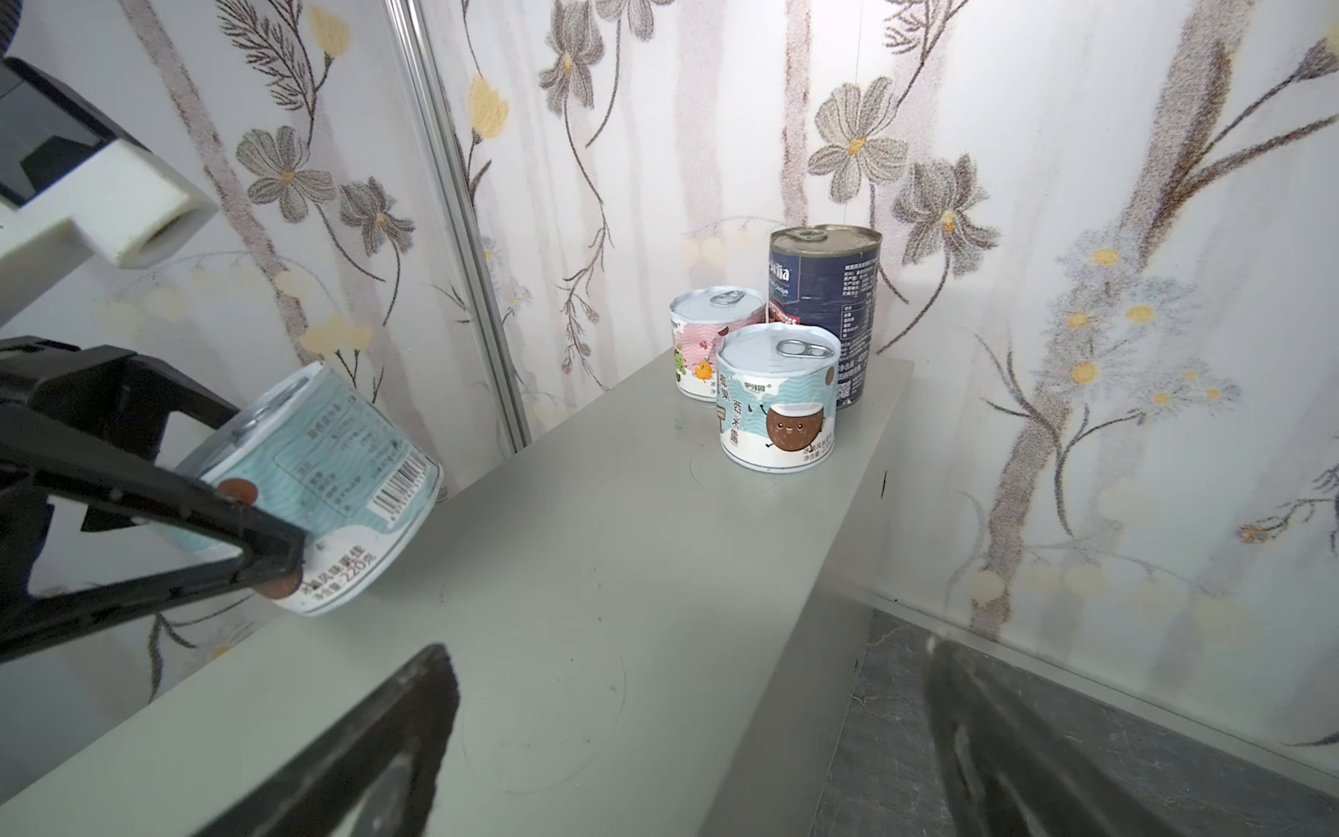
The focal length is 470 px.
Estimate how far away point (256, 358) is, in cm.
59.6
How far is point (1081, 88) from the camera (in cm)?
36.6
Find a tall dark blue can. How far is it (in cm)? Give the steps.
Location: (825, 259)
Endpoints: (767, 309), (872, 319)
Size in pixels = √((872 - 767)² + (319 - 309)²) = 105 px
True size ≈ 6.9 cm
Depth = focal length × true size / size in pixels = 470 × 6.9 / 105 = 30.9 cm
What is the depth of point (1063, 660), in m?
0.55
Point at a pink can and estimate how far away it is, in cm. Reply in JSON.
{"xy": [708, 312], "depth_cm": 35.1}
